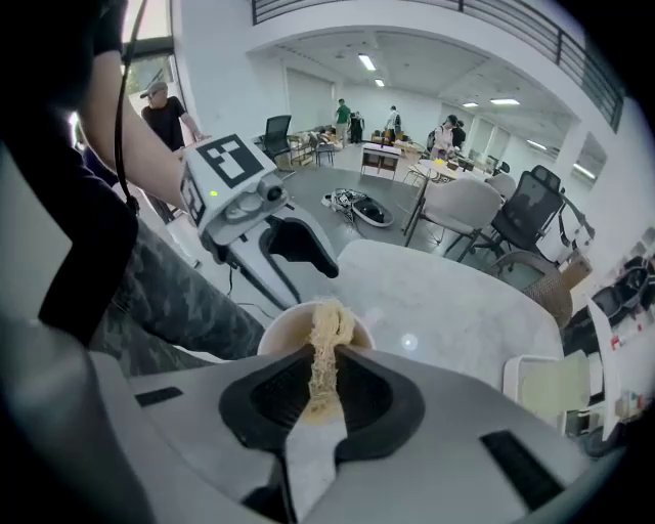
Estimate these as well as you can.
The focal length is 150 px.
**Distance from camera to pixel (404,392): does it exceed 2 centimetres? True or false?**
True.

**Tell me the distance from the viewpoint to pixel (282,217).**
16.6 centimetres.

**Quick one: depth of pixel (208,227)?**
11.1 centimetres.

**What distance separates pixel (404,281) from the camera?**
23.8 centimetres.

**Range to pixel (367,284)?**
23.6 centimetres.

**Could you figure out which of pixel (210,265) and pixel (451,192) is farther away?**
Pixel (210,265).

